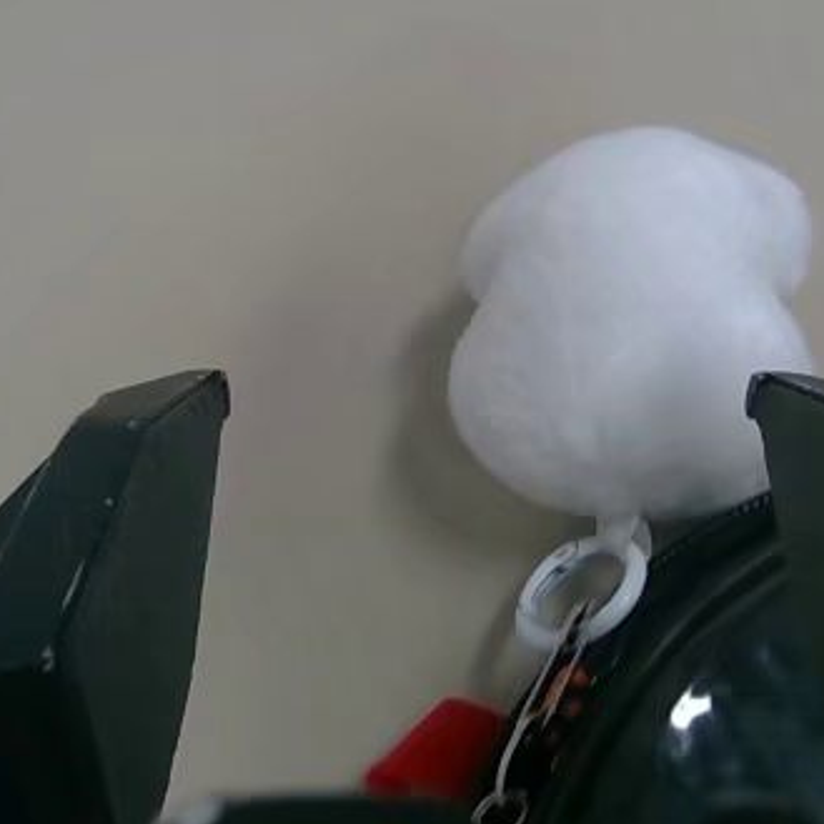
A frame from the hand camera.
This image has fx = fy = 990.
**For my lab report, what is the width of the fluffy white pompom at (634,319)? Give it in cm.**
4.9cm

